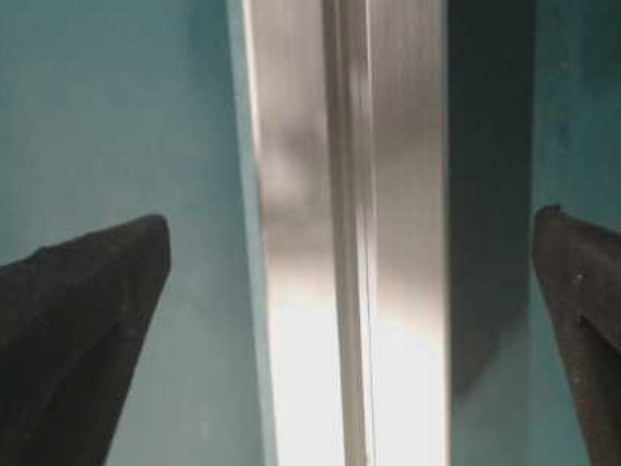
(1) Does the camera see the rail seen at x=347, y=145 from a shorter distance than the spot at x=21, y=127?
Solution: Yes
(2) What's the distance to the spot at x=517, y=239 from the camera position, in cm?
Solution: The camera sees the spot at x=517, y=239 at a depth of 20.9 centimeters.
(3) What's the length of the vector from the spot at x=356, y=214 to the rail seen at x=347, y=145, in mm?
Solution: A straight line from the spot at x=356, y=214 to the rail seen at x=347, y=145 would be 12 millimeters long.
